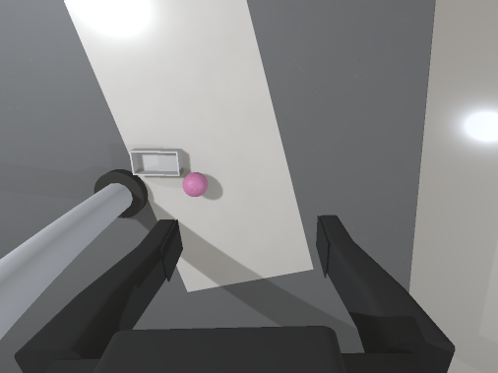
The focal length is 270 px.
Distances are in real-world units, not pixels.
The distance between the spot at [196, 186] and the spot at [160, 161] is 9 centimetres.
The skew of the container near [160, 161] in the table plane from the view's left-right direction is 1 deg.
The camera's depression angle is 67 deg.
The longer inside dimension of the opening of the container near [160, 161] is 8 centimetres.
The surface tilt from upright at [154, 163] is 90 deg.
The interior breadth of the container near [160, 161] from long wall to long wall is 4 centimetres.
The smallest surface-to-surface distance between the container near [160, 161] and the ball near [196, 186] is 1 centimetre.
